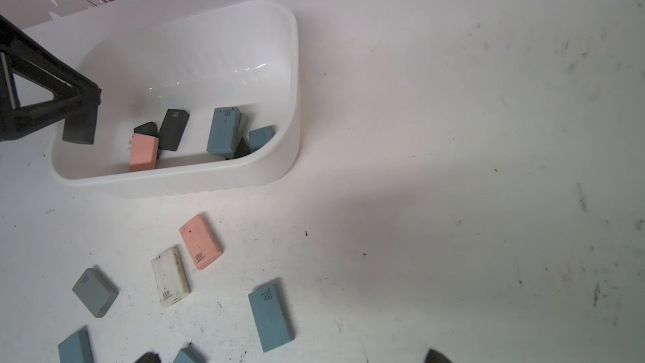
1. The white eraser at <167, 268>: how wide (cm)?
Around 2.8 cm
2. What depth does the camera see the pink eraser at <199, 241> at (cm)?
Around 25.1 cm
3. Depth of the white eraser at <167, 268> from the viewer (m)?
Around 0.251 m
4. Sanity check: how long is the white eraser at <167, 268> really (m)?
Around 0.046 m
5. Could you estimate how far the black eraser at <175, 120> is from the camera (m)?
Around 0.302 m
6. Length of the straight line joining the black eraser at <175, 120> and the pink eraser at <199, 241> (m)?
Around 0.140 m
